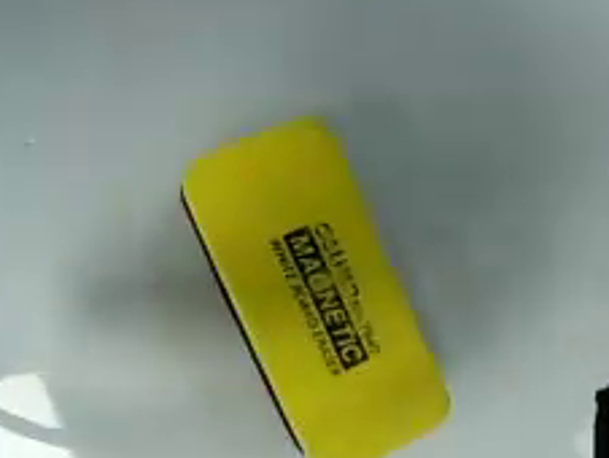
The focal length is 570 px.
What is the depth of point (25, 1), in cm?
19.7
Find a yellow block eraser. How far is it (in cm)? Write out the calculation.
Pixel: (319, 300)
Opposite edges: (243, 329), (388, 264)
Size in pixels = sqrt((388 - 243)**2 + (329 - 264)**2) = 159 px
Real size ~ 4.8 cm
Distance = focal length * real size / size in pixels = 570 * 4.8 / 159 = 17.2 cm
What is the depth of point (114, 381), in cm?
17.2
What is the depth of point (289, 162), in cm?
17.4
